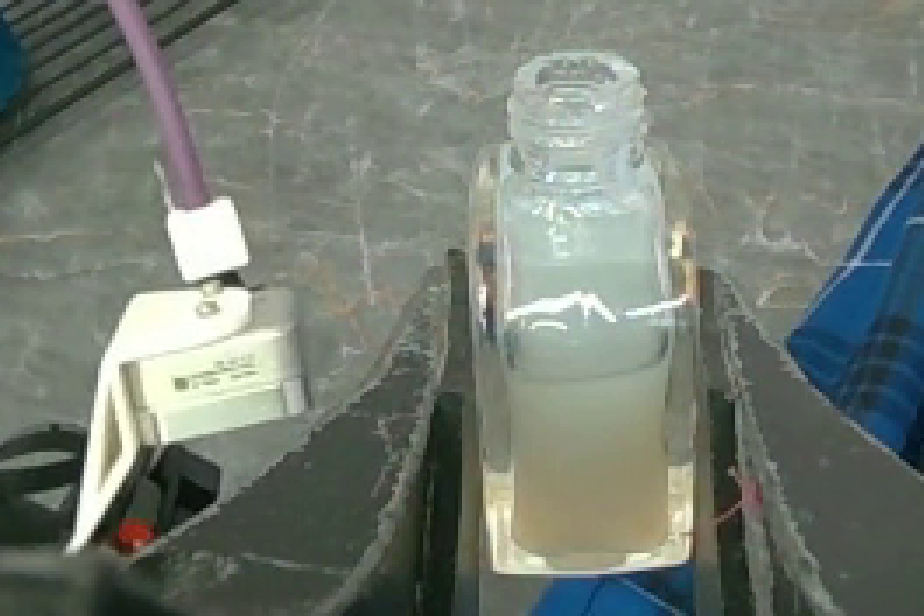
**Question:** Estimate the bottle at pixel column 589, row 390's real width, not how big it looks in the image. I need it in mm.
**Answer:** 21 millimetres.

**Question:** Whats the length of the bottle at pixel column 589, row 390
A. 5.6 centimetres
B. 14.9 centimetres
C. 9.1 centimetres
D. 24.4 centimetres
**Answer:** A.

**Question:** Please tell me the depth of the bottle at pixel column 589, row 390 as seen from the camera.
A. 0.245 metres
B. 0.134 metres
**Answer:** B.

